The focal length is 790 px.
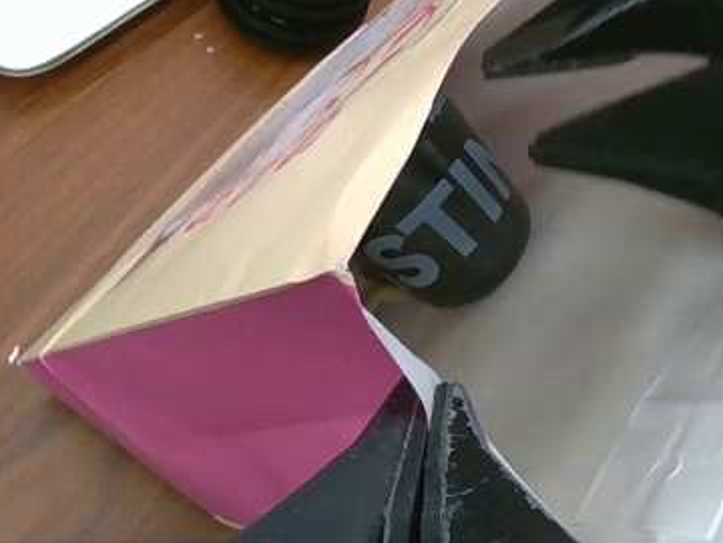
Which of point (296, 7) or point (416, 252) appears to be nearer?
point (416, 252)

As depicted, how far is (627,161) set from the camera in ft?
0.700

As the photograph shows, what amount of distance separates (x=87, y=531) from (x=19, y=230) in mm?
147

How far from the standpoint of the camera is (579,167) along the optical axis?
0.755 feet

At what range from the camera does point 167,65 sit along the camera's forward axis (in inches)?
17.73

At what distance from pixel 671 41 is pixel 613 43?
22 mm

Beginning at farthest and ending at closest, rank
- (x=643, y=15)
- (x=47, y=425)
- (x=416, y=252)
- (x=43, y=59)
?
(x=43, y=59) > (x=47, y=425) > (x=416, y=252) > (x=643, y=15)

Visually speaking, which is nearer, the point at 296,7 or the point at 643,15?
the point at 643,15

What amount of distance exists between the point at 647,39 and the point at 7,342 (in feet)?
1.050

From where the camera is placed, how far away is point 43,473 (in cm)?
36.7

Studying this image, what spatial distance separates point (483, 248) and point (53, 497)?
0.218 meters

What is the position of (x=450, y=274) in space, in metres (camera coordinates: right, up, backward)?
(0.039, -0.001, -0.335)

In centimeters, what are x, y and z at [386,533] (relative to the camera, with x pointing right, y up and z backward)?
(0.3, -2.6, -7.8)

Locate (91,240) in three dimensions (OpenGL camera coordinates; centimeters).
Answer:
(-13.2, 1.5, -40.8)

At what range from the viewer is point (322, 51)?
17.98 inches

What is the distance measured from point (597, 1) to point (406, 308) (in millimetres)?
192

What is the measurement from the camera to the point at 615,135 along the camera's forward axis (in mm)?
222

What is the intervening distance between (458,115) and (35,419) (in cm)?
23.3

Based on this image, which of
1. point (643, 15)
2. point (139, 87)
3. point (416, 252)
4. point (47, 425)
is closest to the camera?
point (643, 15)

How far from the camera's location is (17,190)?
1.349 feet

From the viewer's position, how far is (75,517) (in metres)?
0.363

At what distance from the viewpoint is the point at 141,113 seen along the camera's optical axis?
43.7cm

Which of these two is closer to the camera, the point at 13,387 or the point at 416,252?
the point at 416,252
